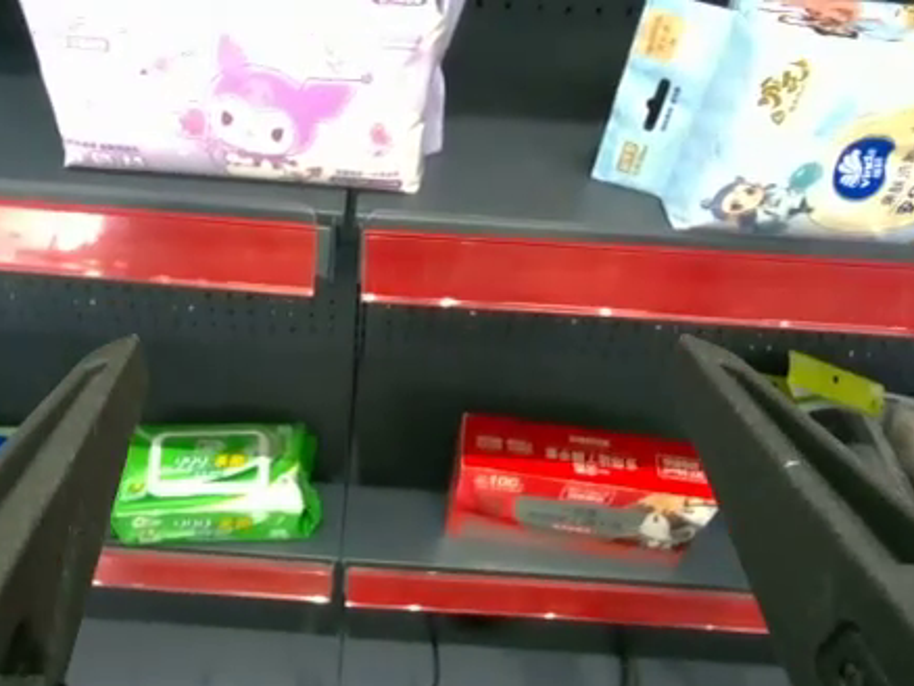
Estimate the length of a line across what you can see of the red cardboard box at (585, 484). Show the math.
Real span: about 9.8 cm
Edge pixels: (581, 533), (590, 431)
Span in the image = sqrt((590 - 581)^2 + (533 - 431)^2) = 102 px
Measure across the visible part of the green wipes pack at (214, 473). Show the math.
Real span: about 10.6 cm
Edge pixels: (214, 426), (216, 539)
Span in the image = sqrt((216 - 214)^2 + (539 - 426)^2) = 113 px
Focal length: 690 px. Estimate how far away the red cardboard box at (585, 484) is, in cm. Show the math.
Depth = focal length * real span / span in the image = 690 * 9.8 / 102 = 66.3 cm
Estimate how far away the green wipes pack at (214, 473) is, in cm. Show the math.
Depth = focal length * real span / span in the image = 690 * 10.6 / 113 = 64.7 cm
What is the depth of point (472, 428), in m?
0.631
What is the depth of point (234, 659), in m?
0.919
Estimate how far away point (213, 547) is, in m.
0.631
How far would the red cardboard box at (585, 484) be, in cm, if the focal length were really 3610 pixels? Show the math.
Depth = focal length * real span / span in the image = 3610 * 9.8 / 102 = 346.8 cm
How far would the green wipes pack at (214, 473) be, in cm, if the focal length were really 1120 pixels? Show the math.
Depth = focal length * real span / span in the image = 1120 * 10.6 / 113 = 105.1 cm
